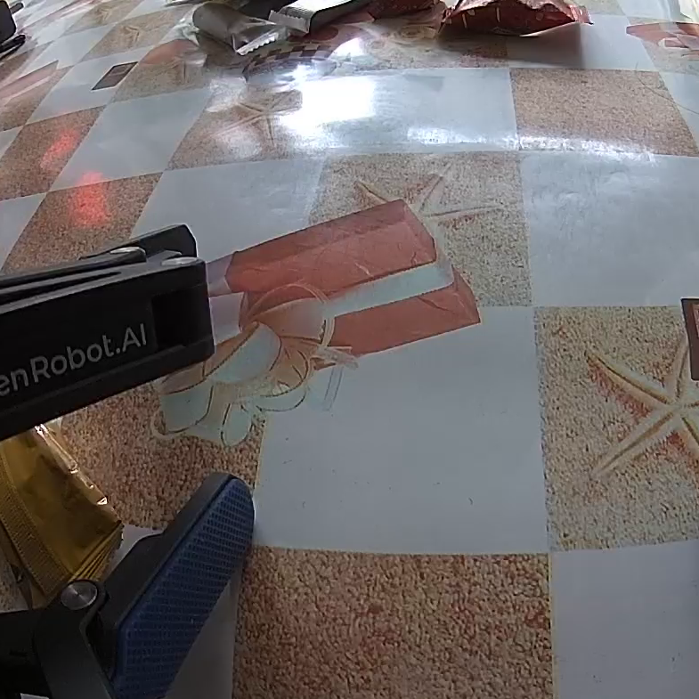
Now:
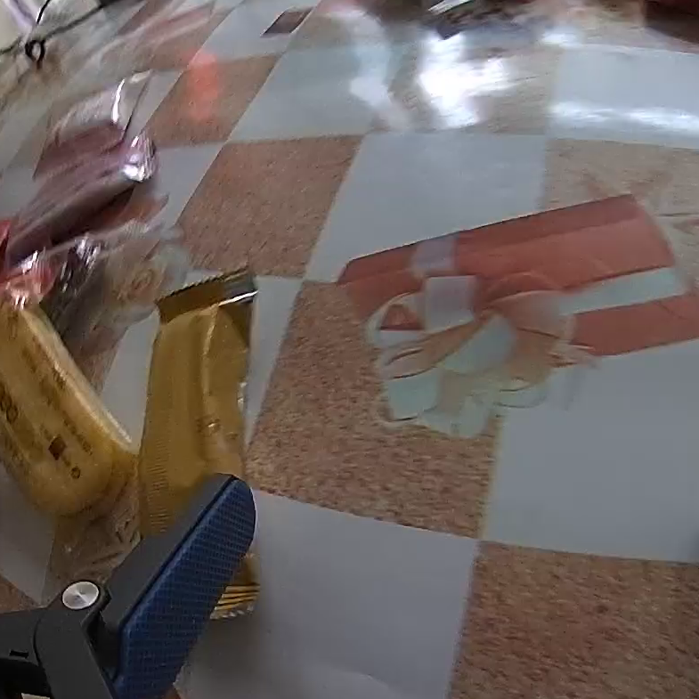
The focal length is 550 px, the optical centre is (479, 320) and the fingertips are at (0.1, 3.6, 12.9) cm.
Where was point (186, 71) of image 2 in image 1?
[25, 127]
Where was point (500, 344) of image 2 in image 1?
[264, 352]
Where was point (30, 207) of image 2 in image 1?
out of view
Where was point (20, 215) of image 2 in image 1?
out of view
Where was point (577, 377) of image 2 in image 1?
[338, 376]
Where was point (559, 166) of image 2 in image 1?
[333, 181]
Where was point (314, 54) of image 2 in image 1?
[133, 103]
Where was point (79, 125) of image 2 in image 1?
out of view
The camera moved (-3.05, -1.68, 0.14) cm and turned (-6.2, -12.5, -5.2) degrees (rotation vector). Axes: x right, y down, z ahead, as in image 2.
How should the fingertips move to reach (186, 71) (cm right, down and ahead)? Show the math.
In image 1: (25, 127)
Lens distortion: too large to triangulate
Depth by eye ≈ 24.0 cm
Right of the camera ≈ -15.5 cm
Down from the camera ≈ -13.2 cm
From the fingertips = (right, down, depth) − fingertips = (-15.5, -13.2, 24.0) − (0.1, 3.6, 12.9) = (-15.6, -16.8, 11.1) cm
Between the fingers? no
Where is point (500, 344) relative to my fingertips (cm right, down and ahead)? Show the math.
In image 1: (264, 352)
Lens distortion: too large to triangulate
Depth by eye ≈ 14.2 cm
Right of the camera = (x − centre x) × depth ÷ focal length = (500 − 479) × 14.2 ÷ 550 = 0.5 cm
Down from the camera = (y − centre y) × depth ÷ focal length = (344 − 320) × 14.2 ÷ 550 = 0.6 cm
From the fingertips = (right, down, depth) − fingertips = (0.5, 0.6, 14.2) − (0.1, 3.6, 12.9) = (0.4, -3.0, 1.3) cm
Between the fingers? no
